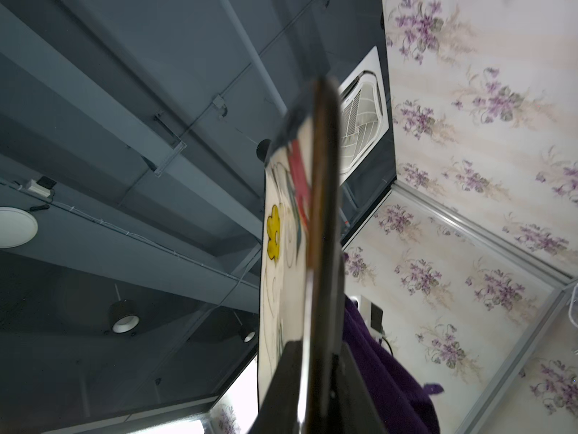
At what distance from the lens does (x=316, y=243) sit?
0.252ft

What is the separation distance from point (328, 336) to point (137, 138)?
1.879 m

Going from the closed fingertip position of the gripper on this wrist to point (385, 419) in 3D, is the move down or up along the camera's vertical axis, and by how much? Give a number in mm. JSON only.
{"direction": "down", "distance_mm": 49}

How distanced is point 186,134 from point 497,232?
235.6cm

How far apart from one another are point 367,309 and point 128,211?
2.524 metres

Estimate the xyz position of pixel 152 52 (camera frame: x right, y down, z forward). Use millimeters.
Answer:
(-998, -1135, 1901)

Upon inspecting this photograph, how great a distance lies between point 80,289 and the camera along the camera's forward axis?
7.869 ft

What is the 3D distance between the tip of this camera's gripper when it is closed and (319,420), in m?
0.022

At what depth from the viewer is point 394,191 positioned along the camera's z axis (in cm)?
91.4

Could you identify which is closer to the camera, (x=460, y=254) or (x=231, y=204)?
(x=460, y=254)

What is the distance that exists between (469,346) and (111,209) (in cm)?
240.2

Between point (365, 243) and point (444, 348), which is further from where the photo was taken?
point (365, 243)

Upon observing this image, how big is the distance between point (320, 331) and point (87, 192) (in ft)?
8.476

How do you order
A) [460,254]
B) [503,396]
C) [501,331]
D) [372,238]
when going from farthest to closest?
[372,238], [460,254], [501,331], [503,396]

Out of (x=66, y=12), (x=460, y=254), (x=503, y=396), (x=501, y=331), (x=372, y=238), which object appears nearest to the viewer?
(x=503, y=396)

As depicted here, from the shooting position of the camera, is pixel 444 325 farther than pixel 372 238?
No

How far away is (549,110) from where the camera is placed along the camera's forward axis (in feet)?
1.193

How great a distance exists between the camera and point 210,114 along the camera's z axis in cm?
232.5

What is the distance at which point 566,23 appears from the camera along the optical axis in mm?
284

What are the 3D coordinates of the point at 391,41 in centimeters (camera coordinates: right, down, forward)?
(22.5, -35.5, 50.5)

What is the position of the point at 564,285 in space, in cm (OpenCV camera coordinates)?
(72.6, 16.9, 57.0)

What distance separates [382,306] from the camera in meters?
0.778

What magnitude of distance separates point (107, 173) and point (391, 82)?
7.472 ft

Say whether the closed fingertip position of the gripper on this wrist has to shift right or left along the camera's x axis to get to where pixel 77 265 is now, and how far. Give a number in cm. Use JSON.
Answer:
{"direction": "left", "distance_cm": 143.9}

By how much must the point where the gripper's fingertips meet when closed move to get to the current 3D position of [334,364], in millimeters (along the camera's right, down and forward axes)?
(5, -4, -15)

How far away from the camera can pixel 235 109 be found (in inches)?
95.46

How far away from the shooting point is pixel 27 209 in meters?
1.502
